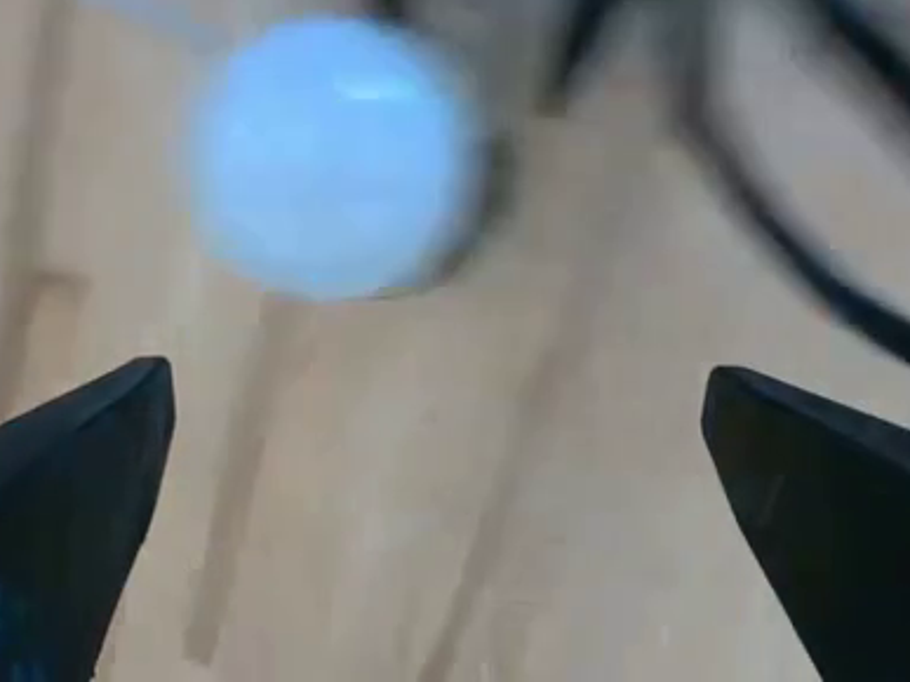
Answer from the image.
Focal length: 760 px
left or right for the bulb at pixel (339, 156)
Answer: left
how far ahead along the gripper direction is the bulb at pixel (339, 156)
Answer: 48 millimeters
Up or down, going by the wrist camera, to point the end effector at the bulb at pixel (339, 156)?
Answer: up
